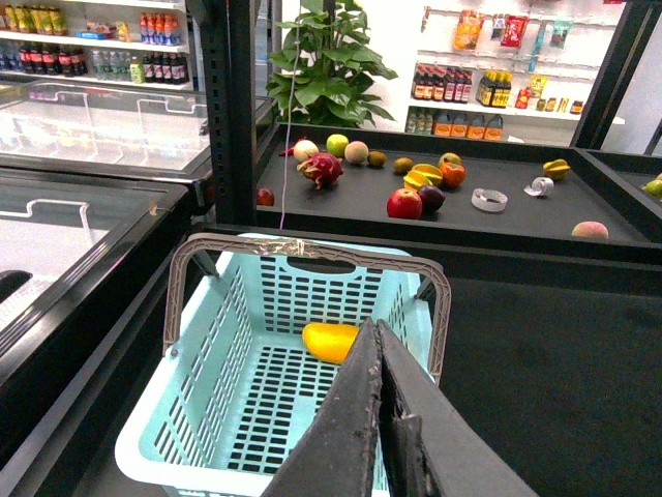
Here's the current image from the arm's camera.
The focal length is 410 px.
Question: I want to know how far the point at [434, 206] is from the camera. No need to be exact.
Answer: 1.2 meters

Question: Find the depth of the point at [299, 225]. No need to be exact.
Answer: 1.0 meters

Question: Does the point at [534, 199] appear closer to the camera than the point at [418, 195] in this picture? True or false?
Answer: False

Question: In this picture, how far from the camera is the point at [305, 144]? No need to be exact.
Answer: 1.4 meters

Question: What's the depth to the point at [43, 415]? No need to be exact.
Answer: 0.5 meters

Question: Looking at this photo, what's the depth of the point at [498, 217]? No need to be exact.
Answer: 1.2 meters

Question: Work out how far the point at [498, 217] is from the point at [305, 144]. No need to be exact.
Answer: 0.7 meters

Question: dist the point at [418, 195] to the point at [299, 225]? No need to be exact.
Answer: 0.4 meters

